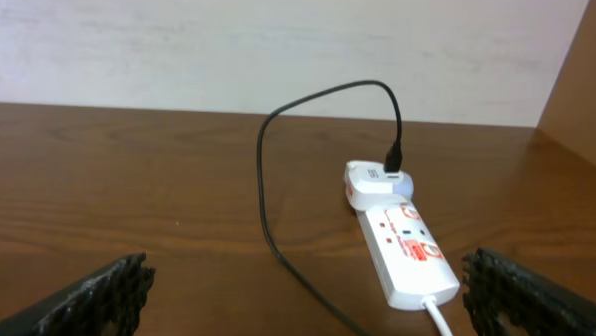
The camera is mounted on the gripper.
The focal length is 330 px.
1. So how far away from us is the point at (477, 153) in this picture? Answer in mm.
Around 537 mm
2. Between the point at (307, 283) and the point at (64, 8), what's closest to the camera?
The point at (307, 283)
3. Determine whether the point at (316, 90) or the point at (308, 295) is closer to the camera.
The point at (308, 295)
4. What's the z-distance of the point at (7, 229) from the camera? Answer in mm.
Around 333 mm
